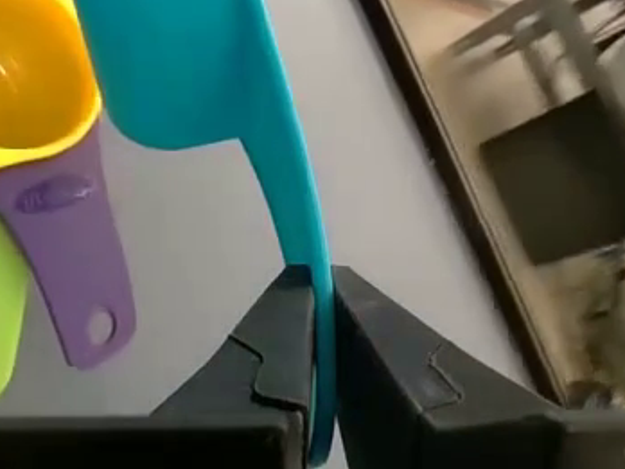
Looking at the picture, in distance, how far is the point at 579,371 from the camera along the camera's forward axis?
275.3cm

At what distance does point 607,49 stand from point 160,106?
3081mm

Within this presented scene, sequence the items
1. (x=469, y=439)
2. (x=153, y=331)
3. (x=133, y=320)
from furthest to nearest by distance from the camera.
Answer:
1. (x=153, y=331)
2. (x=133, y=320)
3. (x=469, y=439)

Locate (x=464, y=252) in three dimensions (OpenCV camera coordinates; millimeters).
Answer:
(120, 14, 474)

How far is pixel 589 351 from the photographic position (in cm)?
291.1

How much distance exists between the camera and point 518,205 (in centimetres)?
276.6

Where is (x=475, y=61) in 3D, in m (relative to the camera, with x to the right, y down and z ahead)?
(0.909, -0.972, 3.300)

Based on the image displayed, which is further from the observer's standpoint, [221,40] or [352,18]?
[352,18]

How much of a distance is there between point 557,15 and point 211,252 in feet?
9.61

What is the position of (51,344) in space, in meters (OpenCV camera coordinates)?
(-0.099, 0.041, 0.217)

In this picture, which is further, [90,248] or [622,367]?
[622,367]

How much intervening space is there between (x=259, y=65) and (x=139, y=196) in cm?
17.9

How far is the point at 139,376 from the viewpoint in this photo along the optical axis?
0.786 ft

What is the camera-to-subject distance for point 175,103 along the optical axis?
112 millimetres

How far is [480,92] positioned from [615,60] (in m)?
0.67

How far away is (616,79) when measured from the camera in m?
2.71

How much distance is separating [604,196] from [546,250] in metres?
0.34

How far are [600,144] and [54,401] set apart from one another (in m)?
2.68

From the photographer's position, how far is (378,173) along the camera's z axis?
0.42 m

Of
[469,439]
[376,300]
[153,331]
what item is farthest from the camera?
[153,331]

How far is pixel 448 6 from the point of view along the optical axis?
339.0cm

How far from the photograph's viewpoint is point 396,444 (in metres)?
0.07

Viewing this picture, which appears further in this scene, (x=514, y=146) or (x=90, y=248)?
(x=514, y=146)
